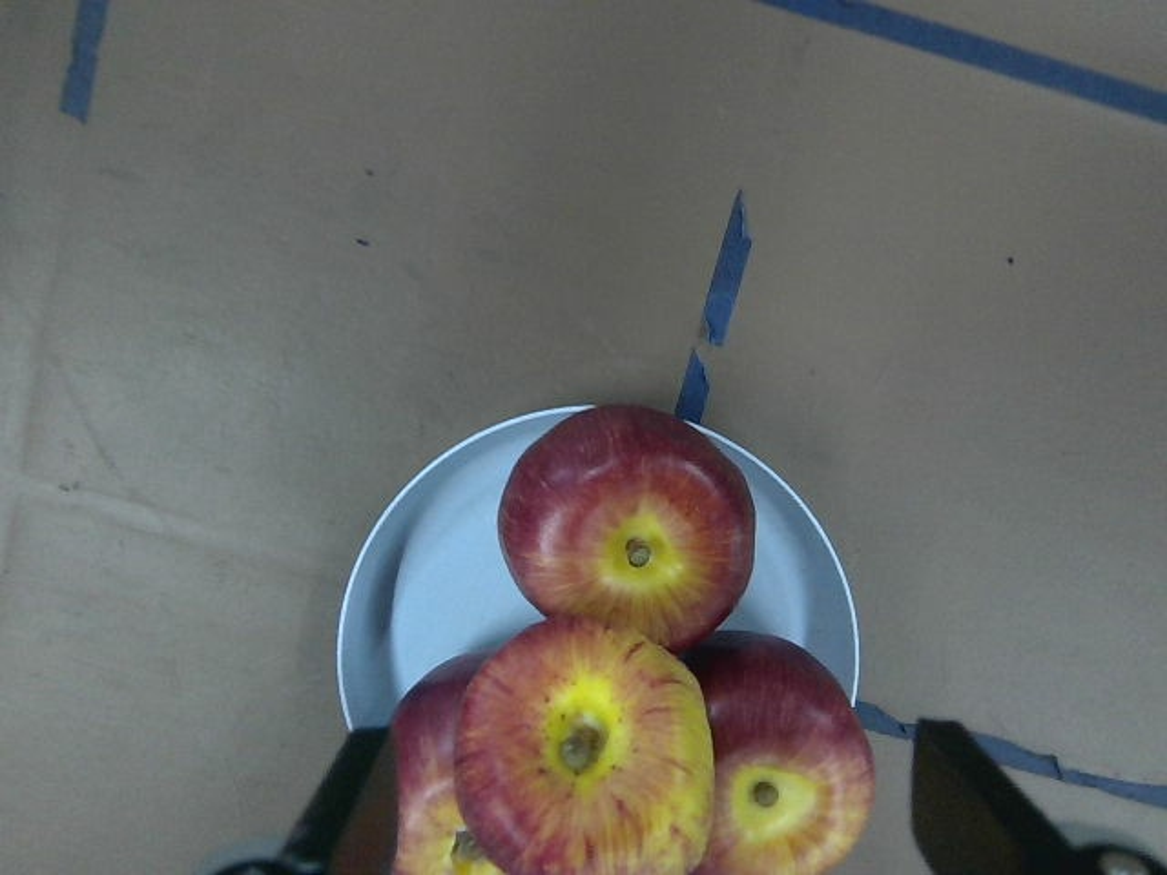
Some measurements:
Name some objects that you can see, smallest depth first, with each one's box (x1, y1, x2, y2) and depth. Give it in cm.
1. red apple: [456, 616, 713, 875]; 19.5 cm
2. red apple: [498, 405, 755, 653]; 23.3 cm
3. red apple: [686, 631, 873, 875]; 24.2 cm
4. red apple: [390, 654, 501, 875]; 24.6 cm
5. blue tape strip: [760, 0, 1167, 124]; 28.3 cm
6. blue tape strip: [60, 0, 108, 122]; 28.8 cm
7. blue tape strip: [704, 191, 751, 346]; 29.5 cm
8. blue tape strip: [675, 350, 709, 423]; 30.1 cm
9. light blue plate: [337, 407, 859, 729]; 30.7 cm
10. blue tape strip: [855, 700, 1167, 809]; 31.7 cm

